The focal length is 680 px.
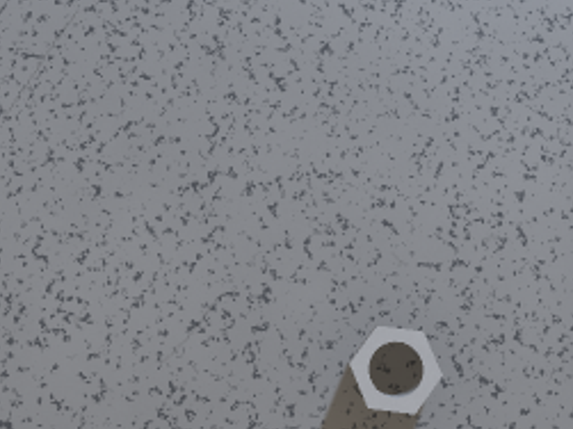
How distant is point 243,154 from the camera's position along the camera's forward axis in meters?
0.182

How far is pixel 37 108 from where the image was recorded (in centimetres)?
18.7

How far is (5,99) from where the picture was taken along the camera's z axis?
188 millimetres

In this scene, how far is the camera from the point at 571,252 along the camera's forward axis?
0.173m

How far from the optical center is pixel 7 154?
7.28 inches

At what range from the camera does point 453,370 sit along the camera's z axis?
6.64 inches

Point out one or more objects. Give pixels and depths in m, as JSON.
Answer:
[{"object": "nut", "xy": [423, 370], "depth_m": 0.159}]

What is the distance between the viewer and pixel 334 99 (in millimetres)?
184

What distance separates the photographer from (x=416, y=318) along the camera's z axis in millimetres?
172
